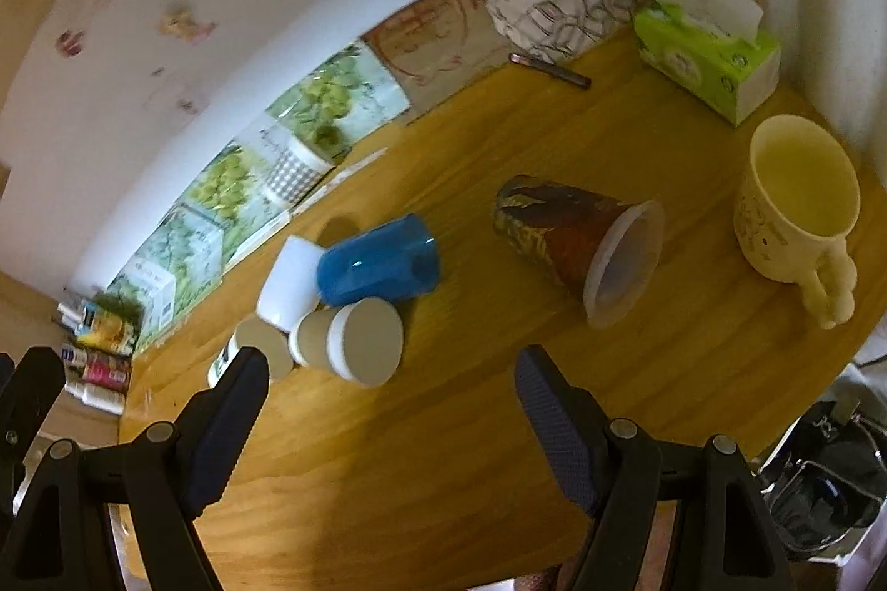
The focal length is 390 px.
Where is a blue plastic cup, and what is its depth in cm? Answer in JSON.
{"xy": [392, 261], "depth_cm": 30.8}
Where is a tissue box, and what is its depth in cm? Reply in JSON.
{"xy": [684, 47], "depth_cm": 22.7}
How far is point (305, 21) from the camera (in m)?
0.396
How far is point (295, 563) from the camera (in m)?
0.272
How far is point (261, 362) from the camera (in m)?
0.110
